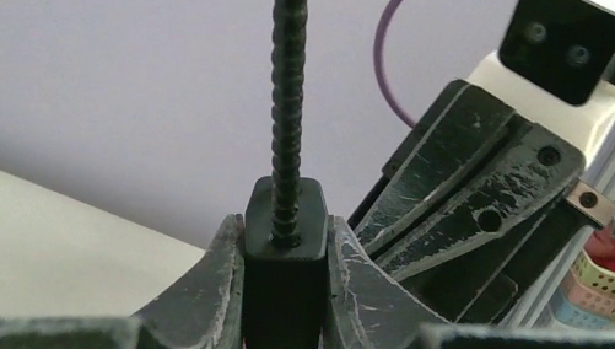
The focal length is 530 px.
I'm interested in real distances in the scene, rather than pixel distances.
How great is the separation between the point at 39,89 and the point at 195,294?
860 mm

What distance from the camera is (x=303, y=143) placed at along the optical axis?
2.614 feet

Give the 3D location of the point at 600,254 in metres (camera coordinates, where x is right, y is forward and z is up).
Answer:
(0.431, 0.781, -0.118)

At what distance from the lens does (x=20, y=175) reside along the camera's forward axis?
0.899 m

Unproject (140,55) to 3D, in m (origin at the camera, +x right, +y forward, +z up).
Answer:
(-0.251, 0.783, 0.178)

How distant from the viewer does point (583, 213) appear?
0.625 feet

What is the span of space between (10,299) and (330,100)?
486 mm

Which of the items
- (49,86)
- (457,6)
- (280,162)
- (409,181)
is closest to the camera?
(280,162)

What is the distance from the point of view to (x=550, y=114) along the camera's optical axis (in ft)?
0.682

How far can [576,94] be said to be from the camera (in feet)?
0.662

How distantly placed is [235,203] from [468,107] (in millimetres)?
684

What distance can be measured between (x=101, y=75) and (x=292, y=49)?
2.609 feet

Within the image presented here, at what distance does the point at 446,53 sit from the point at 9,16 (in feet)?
2.146

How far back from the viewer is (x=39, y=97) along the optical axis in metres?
0.836

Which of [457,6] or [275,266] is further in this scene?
[457,6]

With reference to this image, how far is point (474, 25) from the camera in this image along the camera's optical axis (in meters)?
0.698

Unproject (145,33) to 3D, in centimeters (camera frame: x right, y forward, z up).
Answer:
(-23.9, 76.9, 20.7)

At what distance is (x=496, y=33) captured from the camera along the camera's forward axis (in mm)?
698

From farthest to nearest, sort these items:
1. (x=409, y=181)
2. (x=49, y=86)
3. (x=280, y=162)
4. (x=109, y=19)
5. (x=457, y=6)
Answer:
(x=49, y=86) > (x=109, y=19) > (x=457, y=6) > (x=409, y=181) > (x=280, y=162)

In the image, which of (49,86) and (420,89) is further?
(49,86)

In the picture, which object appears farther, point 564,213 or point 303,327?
point 564,213

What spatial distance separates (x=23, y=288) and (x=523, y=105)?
0.640m

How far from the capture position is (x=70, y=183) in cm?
88.8
